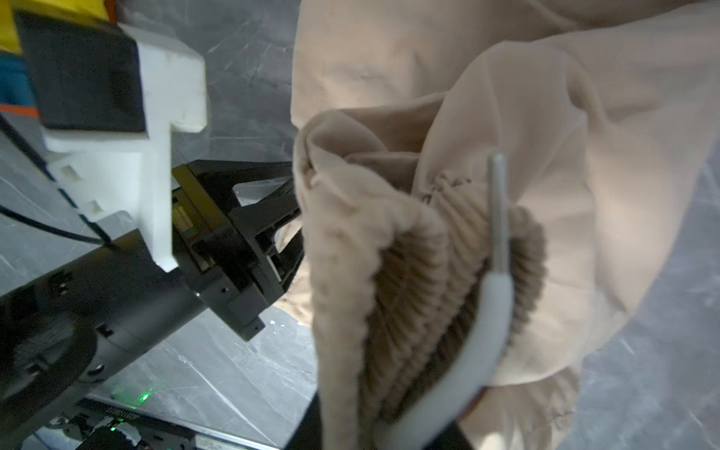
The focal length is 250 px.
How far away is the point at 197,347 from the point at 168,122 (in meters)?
0.29

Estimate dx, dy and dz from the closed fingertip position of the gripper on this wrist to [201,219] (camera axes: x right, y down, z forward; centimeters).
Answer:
(-8.9, -4.9, 3.4)

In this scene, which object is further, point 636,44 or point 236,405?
point 236,405

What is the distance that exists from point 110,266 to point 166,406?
0.33 metres

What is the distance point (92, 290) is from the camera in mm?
111

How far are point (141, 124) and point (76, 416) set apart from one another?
49.2 centimetres

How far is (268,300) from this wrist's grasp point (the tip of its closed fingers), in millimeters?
81

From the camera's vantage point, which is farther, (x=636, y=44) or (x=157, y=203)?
(x=636, y=44)

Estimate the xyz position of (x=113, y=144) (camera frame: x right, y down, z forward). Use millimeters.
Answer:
(-93, -24, 88)

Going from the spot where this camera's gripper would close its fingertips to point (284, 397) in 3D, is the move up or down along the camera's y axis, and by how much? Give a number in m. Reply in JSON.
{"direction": "down", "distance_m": 0.148}

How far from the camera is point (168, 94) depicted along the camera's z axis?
0.09 metres

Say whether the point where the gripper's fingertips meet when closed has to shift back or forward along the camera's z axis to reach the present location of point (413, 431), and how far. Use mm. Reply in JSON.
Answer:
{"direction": "back", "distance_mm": 35}

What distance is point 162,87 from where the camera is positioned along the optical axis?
92 mm

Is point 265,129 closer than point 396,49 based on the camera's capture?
No

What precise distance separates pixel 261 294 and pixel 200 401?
0.30 m

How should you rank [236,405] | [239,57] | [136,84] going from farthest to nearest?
[236,405]
[239,57]
[136,84]

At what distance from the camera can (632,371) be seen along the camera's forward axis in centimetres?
23.0

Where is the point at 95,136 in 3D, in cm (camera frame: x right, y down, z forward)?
(-9.5, -2.6, 8.5)

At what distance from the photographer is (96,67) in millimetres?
79

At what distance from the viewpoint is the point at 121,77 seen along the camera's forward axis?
0.08m

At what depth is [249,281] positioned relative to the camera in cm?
13.2

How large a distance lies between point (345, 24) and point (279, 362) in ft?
1.02

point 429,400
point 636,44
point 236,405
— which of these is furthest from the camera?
point 236,405

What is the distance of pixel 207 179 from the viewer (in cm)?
15.3

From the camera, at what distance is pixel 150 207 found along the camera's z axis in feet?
0.35

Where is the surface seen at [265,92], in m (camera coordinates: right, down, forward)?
(-0.088, -0.093, 0.200)
